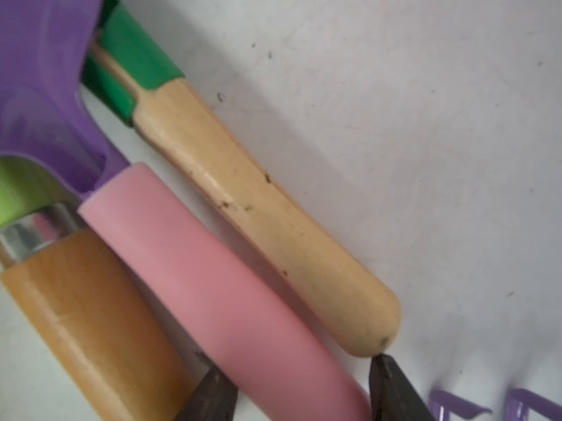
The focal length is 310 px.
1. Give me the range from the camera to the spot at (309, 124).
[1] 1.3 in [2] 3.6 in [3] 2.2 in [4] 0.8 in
2
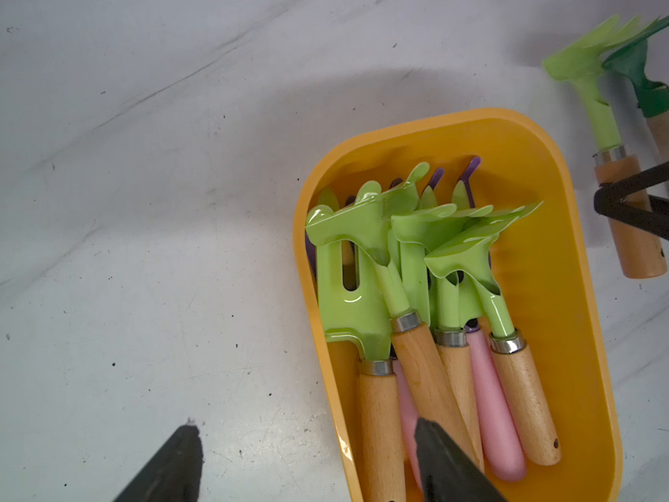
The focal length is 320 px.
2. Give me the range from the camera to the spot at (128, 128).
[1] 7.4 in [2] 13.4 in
1
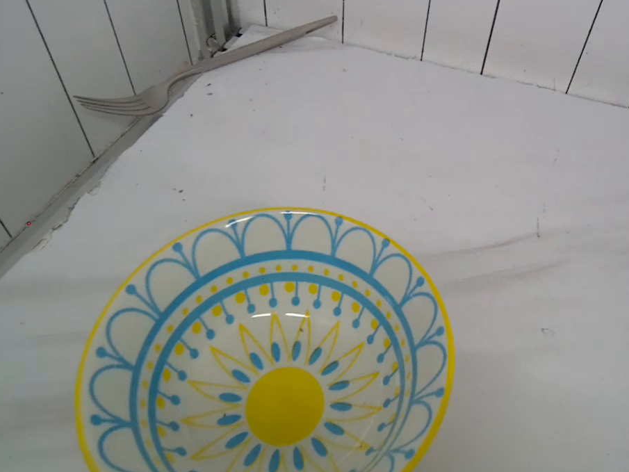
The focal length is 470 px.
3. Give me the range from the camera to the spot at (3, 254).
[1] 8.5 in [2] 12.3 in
2
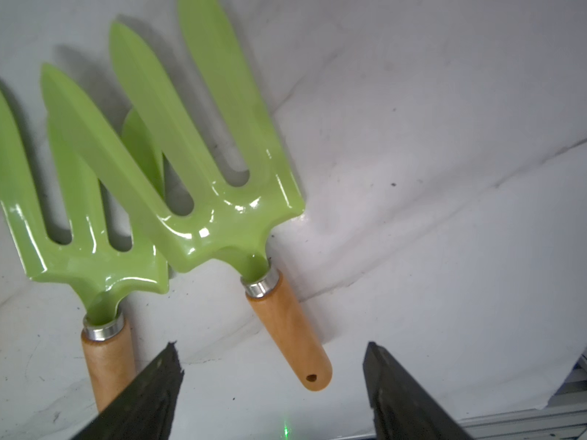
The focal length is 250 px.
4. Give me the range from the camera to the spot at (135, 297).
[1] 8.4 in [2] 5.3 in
2
